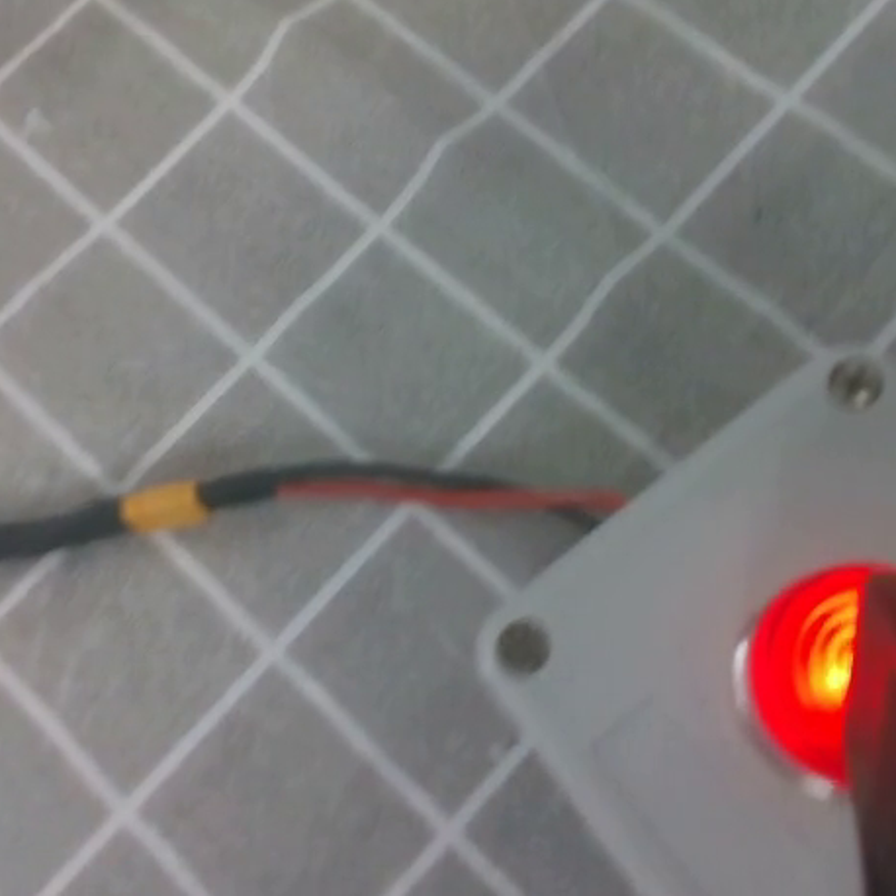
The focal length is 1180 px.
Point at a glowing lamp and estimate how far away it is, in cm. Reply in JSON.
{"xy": [805, 666], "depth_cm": 14.0}
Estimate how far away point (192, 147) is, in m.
0.278
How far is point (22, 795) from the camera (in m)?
0.234
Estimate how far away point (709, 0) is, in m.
0.270
